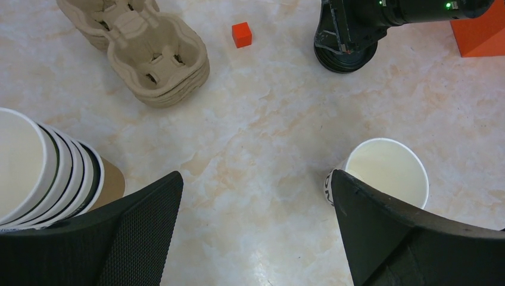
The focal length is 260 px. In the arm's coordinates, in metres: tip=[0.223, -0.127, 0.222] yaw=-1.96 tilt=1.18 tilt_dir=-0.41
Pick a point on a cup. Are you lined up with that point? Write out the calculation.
Cup: at (383, 163)
Spot straight below the gripper: (247, 204)
Offset right in the picture: about 0.156 m
Offset up in the picture: about 0.042 m
Picture right, in the arm's axes = (cos(yaw), sin(yaw)) = (cos(-1.96), sin(-1.96)) = (-0.379, -0.925)
Picture up, in the arm's axes = (-sin(yaw), cos(yaw)) = (0.925, -0.379)
Move = offset right * picture right + offset up * picture up = 0.156 * (-0.379, -0.925) + 0.042 * (0.925, -0.379) = (-0.020, -0.160) m
Target = tip + move = (0.223, -0.127) + (-0.020, -0.160) = (0.203, -0.287) m
Length of the move = sqrt((-0.020)^2 + (-0.160)^2) = 0.161 m
Lined up (within 0.02 m)? 0.161 >= 0.02, so no
